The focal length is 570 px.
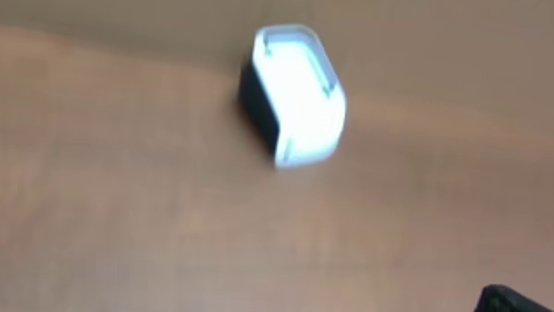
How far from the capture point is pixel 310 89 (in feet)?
2.06

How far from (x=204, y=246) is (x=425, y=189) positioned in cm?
29.0

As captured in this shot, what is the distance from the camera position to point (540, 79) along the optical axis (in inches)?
33.27

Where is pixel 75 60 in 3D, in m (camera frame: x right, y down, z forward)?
(-0.238, -0.113, 0.638)

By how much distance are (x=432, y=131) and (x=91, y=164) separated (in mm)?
449

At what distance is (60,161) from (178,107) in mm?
161

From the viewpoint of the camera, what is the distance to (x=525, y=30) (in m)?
0.78

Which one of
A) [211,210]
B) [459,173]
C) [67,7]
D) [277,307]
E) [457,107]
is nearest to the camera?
[277,307]

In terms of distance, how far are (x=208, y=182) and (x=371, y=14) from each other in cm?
31.8

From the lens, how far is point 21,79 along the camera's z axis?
1.917 ft

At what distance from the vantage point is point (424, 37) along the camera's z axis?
766mm

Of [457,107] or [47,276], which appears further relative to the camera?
[457,107]

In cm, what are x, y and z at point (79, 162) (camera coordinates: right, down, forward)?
(-19.4, 0.7, 53.5)

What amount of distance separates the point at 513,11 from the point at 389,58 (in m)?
0.16

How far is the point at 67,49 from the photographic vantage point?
0.65 metres

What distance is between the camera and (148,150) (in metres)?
0.58

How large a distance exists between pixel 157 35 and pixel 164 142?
184mm

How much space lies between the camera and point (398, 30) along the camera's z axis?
2.464 ft

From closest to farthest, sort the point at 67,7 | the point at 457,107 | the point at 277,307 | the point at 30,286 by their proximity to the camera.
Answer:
1. the point at 30,286
2. the point at 277,307
3. the point at 67,7
4. the point at 457,107

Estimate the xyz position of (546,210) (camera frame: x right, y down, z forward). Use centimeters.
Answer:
(31.4, 6.2, 73.4)

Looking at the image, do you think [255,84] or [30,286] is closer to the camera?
[30,286]

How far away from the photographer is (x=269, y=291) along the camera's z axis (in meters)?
0.51

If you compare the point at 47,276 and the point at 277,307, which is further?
the point at 277,307
